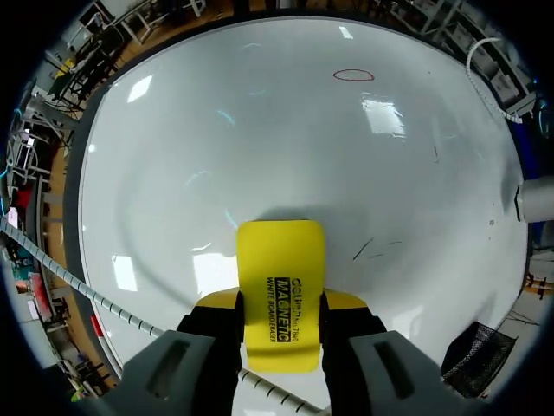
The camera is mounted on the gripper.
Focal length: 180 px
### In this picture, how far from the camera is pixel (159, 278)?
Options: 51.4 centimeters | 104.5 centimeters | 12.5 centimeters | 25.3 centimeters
12.5 centimeters

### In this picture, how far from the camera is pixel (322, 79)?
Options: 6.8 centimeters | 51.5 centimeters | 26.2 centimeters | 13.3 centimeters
13.3 centimeters

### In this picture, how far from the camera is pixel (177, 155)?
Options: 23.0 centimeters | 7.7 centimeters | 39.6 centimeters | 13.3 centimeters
13.3 centimeters

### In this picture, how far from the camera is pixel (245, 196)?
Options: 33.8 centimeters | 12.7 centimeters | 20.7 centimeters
12.7 centimeters

